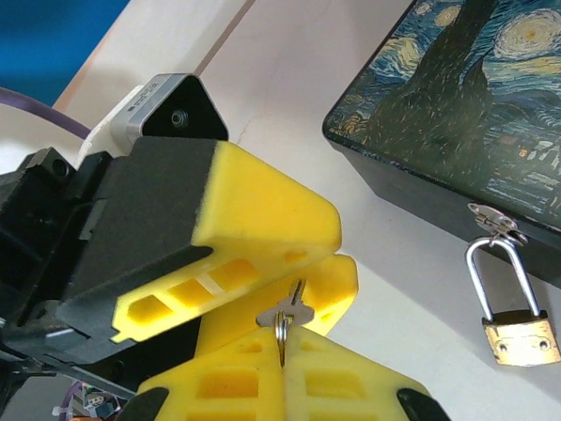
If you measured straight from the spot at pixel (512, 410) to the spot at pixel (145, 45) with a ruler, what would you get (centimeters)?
I get 62.8 cm.
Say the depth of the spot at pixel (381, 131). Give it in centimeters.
About 21.4 cm.
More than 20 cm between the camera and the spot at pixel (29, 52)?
yes
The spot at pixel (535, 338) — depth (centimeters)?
Somewhere near 18.2 cm.
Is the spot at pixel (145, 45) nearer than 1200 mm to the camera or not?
yes
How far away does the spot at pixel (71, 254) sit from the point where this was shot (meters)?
0.106 m or so.
